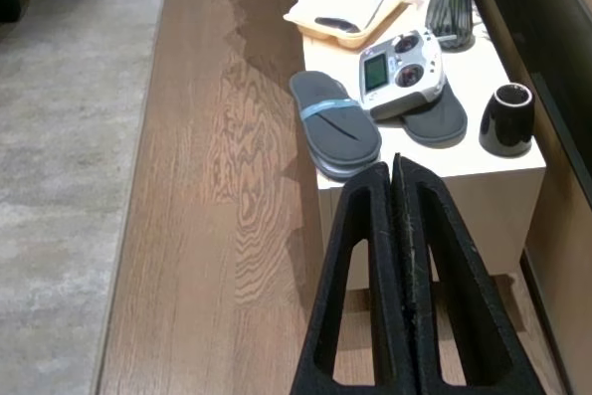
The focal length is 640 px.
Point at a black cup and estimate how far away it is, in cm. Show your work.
Pixel: (508, 112)
Opposite edges: (506, 84), (506, 156)
Size in the image = 156 − 84 = 72 px
Physical size ≈ 12.2 cm
Distance from the camera = focal length × physical size ÷ size in the image = 640 × 12.2 ÷ 72 = 108.4 cm
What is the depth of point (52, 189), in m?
1.625
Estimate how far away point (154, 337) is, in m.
1.322
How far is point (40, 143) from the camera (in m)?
1.747
